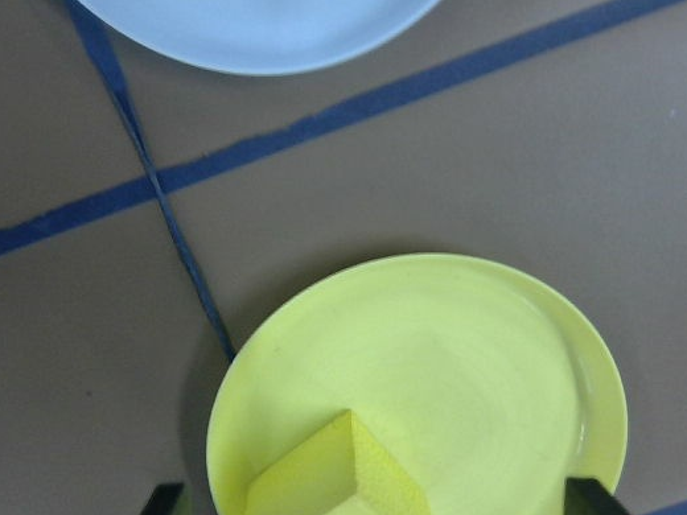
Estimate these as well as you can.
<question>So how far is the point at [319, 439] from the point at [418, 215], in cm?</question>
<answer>The Euclidean distance from the point at [319, 439] to the point at [418, 215] measures 11.0 cm.</answer>
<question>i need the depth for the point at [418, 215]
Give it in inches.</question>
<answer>The z-distance from the camera to the point at [418, 215] is 10.3 in.</answer>
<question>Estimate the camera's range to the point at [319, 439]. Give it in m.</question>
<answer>Relative to the camera, the point at [319, 439] sits at a depth of 0.275 m.</answer>
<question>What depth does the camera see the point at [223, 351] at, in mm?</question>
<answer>The point at [223, 351] appears at a camera distance of 273 mm.</answer>
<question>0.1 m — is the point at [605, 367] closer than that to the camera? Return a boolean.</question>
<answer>false</answer>
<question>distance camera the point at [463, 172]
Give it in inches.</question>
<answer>From the viewpoint of this photo, the point at [463, 172] is 10.2 in away.</answer>
